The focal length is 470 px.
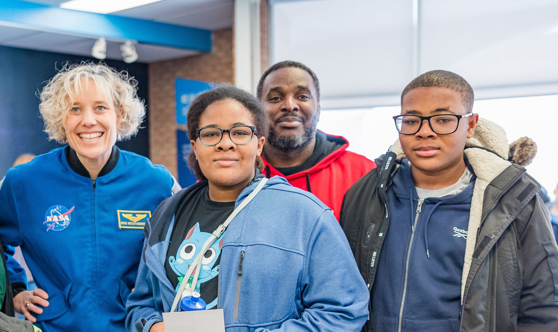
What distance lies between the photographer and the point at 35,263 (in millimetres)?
2061

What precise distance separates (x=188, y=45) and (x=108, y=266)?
5.79 metres

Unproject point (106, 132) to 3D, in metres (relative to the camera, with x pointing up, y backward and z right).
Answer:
(0.15, -2.08, -0.77)

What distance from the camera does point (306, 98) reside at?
7.47ft

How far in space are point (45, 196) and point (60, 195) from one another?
0.07 metres

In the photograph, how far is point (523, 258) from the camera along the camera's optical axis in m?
1.55

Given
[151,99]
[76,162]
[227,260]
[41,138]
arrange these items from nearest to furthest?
[227,260], [76,162], [41,138], [151,99]

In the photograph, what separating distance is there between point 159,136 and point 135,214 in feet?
21.4

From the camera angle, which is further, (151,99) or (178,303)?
(151,99)

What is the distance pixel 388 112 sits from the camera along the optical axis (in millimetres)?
5719

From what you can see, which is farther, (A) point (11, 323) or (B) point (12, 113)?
(B) point (12, 113)

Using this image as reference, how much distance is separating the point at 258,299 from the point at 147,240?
0.52m

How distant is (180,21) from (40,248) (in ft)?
18.1

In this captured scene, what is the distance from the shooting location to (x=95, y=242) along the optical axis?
6.57ft

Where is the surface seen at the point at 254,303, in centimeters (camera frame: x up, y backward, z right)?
(-42, -140, -7)

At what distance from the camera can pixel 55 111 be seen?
2078 millimetres

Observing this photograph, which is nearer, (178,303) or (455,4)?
(178,303)

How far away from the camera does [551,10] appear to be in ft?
15.4

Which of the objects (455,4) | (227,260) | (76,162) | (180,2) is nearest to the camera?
(227,260)

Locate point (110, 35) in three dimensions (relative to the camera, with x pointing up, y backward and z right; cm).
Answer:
(176, -630, -228)

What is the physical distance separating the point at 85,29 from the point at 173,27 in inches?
55.9

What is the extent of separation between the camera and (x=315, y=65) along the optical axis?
232 inches

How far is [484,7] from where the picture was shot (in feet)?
16.3
